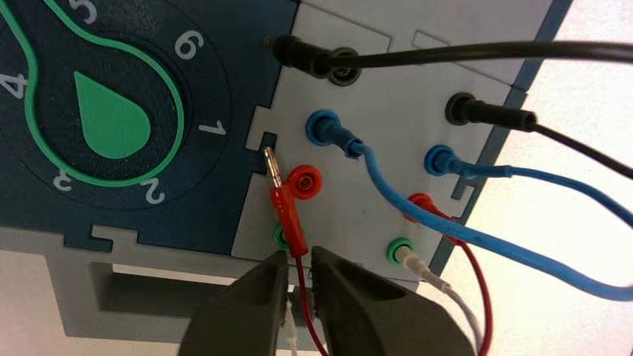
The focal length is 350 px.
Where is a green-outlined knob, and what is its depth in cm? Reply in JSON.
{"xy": [109, 115], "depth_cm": 9.7}
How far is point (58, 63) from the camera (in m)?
0.091
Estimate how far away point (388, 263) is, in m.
0.167
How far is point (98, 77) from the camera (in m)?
0.094
